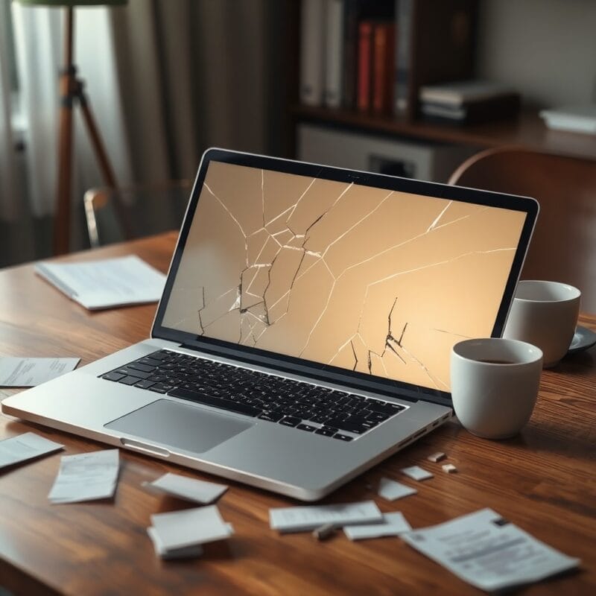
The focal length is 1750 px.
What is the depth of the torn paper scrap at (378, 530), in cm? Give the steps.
Edge pixels: (343, 531), (409, 524)
Physical size: about 5.9 cm
Size in pixels = sqrt((409 - 343)^2 + (531 - 524)^2) = 66 px
Distance = focal length * physical size / size in pixels = 1750 * 5.9 / 66 = 156.4 cm
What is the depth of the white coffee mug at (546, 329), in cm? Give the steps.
Edge pixels: (567, 284), (544, 367)
Physical size: about 9.1 cm
Size in pixels = sqrt((567 - 544)^2 + (367 - 284)^2) = 86 px
Distance = focal length * physical size / size in pixels = 1750 * 9.1 / 86 = 185.2 cm
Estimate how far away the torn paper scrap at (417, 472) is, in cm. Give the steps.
Edge pixels: (401, 471), (432, 476)
Physical size: about 3.0 cm
Size in pixels = sqrt((432 - 401)^2 + (476 - 471)^2) = 31 px
Distance = focal length * physical size / size in pixels = 1750 * 3.0 / 31 = 169.4 cm
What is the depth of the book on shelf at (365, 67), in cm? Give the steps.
Edge pixels: (365, 21), (363, 112)
Physical size: about 20.0 cm
Size in pixels = sqrt((365 - 363)^2 + (112 - 21)^2) = 91 px
Distance = focal length * physical size / size in pixels = 1750 * 20.0 / 91 = 384.6 cm
